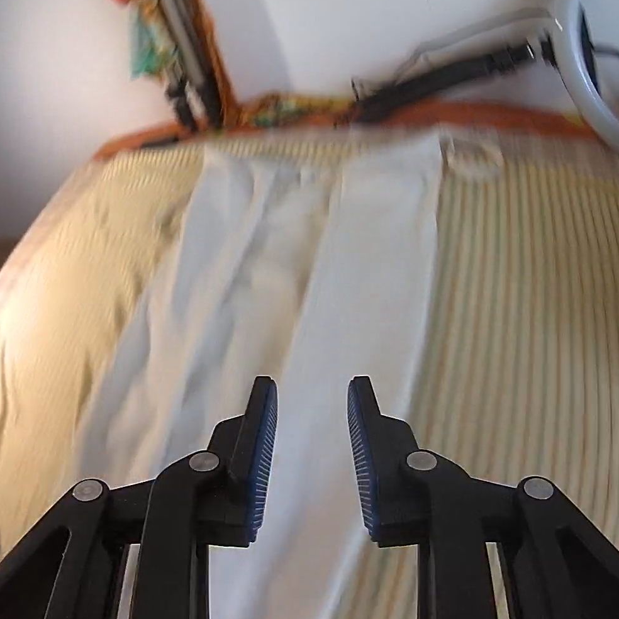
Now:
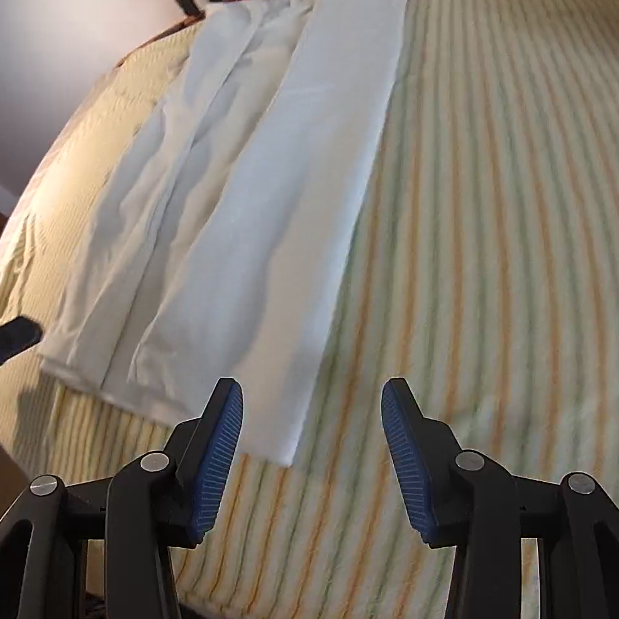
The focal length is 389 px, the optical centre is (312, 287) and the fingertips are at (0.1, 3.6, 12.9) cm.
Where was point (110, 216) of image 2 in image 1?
[96, 442]
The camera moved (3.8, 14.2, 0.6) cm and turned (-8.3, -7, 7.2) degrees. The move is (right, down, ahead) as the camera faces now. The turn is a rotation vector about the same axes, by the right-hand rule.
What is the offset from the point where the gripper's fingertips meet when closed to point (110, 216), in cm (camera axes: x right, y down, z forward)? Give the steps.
Match in image 1: (96, 442)
Lens distortion: too large to triangulate
Estimated depth ≈ 25.3 cm
Right of the camera ≈ -14.8 cm
Down from the camera ≈ -5.2 cm
Offset = (right, down, depth) − fingertips = (-14.8, -5.2, 25.3) − (0.1, 3.6, 12.9) = (-14.9, -8.8, 12.4) cm
Is that point where the fingertips would close? no
